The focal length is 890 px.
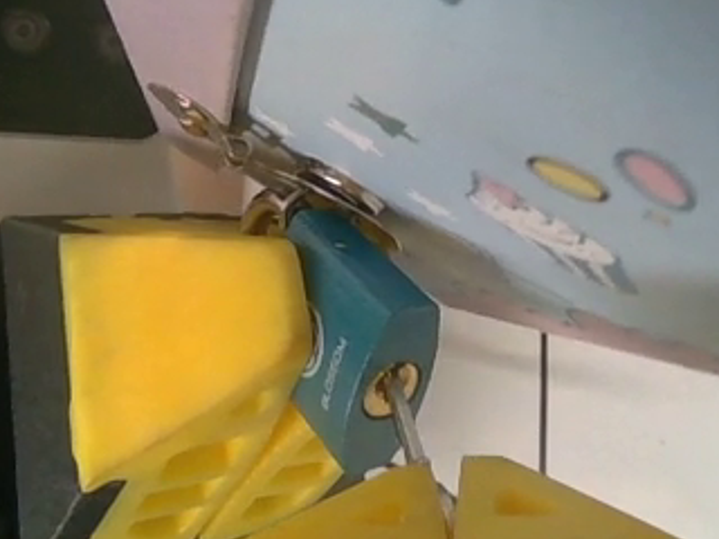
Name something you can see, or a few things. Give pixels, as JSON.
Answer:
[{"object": "key", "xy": [410, 432]}, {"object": "metal clasp", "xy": [234, 140]}, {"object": "small dark-blue padlock", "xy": [360, 351]}]

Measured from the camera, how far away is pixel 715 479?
21.0 cm

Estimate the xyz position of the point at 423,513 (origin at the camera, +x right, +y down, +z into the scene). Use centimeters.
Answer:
(0.6, 2.1, 8.0)

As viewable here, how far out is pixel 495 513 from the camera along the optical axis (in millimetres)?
81

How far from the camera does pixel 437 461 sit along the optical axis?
35.3 cm

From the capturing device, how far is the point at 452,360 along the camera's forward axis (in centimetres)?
34.0

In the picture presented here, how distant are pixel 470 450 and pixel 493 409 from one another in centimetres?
2.4

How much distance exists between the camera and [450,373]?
0.342m

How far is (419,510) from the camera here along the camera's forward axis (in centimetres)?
8.0

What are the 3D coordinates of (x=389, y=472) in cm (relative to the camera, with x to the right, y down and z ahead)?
(0.3, 2.0, 8.9)

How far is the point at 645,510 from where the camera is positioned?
23.4cm

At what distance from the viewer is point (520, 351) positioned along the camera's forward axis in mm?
294
